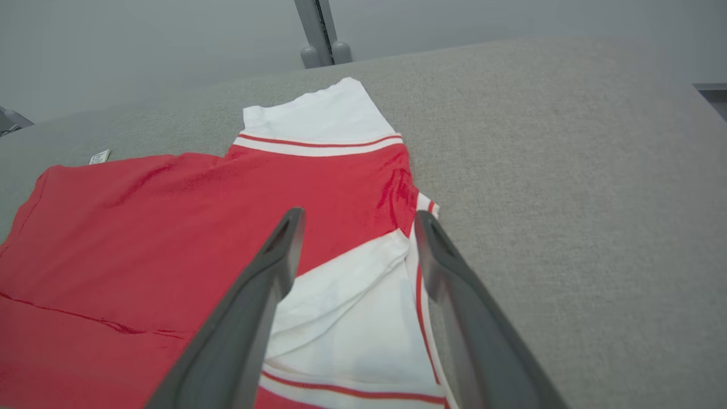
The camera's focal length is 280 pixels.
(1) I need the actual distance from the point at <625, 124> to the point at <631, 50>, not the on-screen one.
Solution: 0.127 m
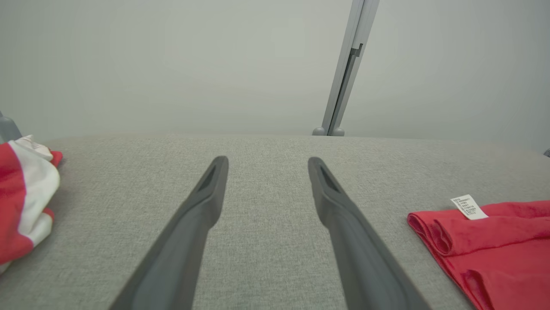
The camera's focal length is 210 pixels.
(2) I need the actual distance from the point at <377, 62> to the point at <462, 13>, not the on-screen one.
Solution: 0.252 m
